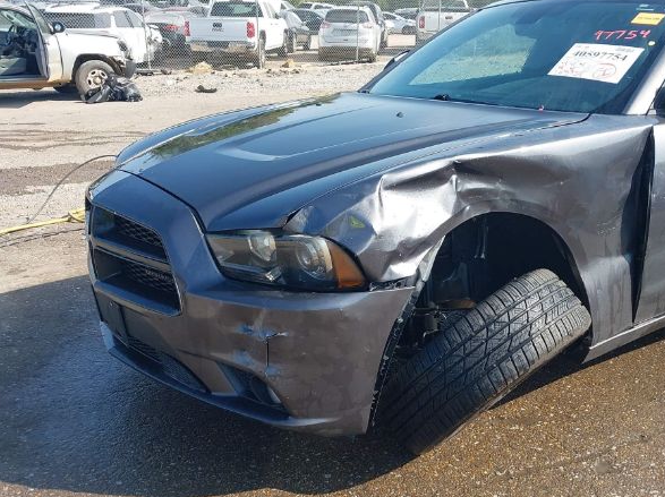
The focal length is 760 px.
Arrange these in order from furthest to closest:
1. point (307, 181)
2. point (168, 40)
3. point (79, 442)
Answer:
1. point (168, 40)
2. point (79, 442)
3. point (307, 181)

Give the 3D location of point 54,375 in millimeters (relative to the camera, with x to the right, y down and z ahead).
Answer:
(-1332, 610, 3645)

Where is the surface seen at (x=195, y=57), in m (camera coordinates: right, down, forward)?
(-3.60, -5.03, 20.21)

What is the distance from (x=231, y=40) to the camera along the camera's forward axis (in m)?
19.9

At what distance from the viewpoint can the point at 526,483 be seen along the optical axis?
8.81 ft

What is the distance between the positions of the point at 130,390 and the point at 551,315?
1.93 m

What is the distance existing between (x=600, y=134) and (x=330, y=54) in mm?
19532

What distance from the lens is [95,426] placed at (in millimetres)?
3162

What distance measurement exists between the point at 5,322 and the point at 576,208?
319cm

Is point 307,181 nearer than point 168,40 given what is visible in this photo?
Yes

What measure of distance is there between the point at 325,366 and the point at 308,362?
0.06 meters

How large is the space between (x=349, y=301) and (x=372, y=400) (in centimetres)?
38

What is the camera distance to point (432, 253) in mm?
2478

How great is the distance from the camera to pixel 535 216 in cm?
267

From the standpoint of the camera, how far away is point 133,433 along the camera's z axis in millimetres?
3099

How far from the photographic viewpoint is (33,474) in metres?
2.83

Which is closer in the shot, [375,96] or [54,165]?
[375,96]

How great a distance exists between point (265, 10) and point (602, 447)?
19633 millimetres

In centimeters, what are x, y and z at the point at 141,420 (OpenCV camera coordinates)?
(-81, 73, 319)

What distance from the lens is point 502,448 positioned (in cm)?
291

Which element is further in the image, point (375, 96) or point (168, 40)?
point (168, 40)

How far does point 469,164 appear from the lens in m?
2.52

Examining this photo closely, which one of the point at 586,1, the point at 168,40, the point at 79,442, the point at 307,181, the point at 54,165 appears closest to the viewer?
the point at 307,181
